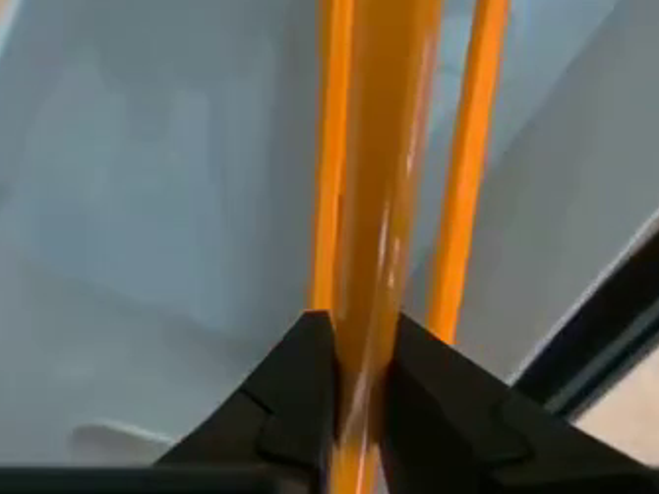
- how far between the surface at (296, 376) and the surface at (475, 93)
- 9 cm
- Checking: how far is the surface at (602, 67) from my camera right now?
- 18 cm
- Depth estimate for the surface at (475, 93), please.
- 14 cm
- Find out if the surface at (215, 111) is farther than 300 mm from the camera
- no
